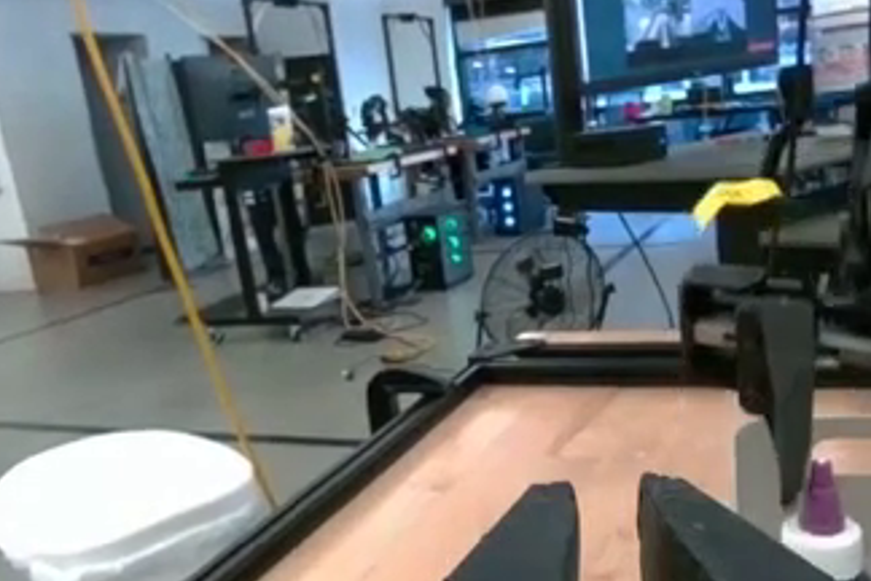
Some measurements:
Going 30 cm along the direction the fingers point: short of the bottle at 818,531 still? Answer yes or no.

No

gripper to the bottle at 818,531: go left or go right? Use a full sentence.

Horizontally, the bottle at 818,531 is offset from the gripper to the right.

